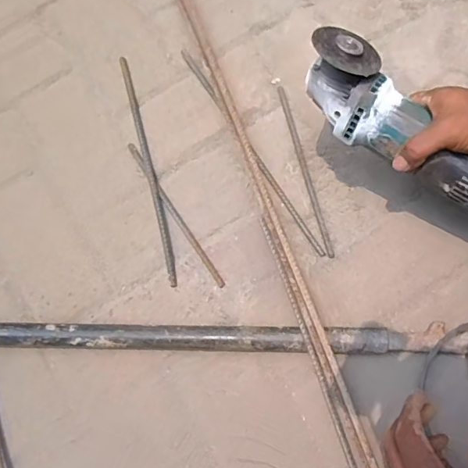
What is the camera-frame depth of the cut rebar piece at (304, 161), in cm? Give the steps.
Edge pixels: (279, 83), (332, 259)
Physical size parallel to the image plane ~ 23.7 cm
Size in the image = sqrt((332 - 279)**2 + (259 - 83)**2) = 184 px
Focal length ~ 470 px
Distance from the camera = focal length * physical size / size in the image = 470 * 23.7 / 184 = 60.5 cm
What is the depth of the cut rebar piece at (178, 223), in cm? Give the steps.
Edge pixels: (128, 145), (222, 287)
Physical size parallel to the image plane ~ 21.8 cm
Size in the image = sqrt((222 - 128)**2 + (287 - 145)**2) = 170 px
Distance from the camera = focal length * physical size / size in the image = 470 * 21.8 / 170 = 60.3 cm
